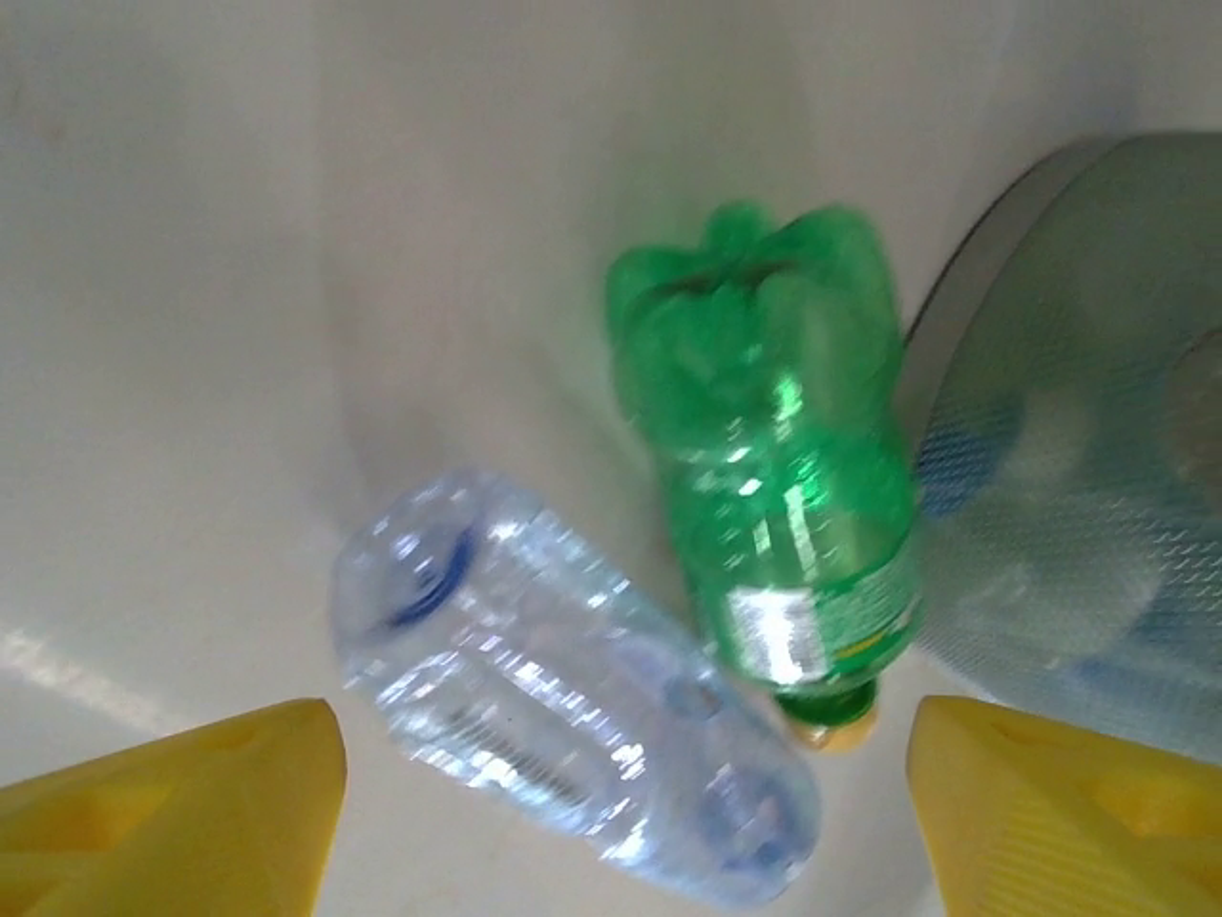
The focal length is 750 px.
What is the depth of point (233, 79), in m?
0.121
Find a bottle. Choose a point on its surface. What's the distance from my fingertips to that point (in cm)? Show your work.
Where the fingertips would meet: at (624, 737), depth ≈ 9.4 cm
Bottle: at (757, 348), depth ≈ 13.9 cm
Forward = object depth - fingertip depth = 13.9 - 9.4 = 4.5 cm
Right of the fingertips ≈ 2.5 cm
Down from the fingertips ≈ -5.5 cm
Distance = √(forward² + right² + down²) = √(4.5² + 2.5² + (-5.5)²) = 7.5 cm
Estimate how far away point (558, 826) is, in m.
0.153
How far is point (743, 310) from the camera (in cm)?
13.8
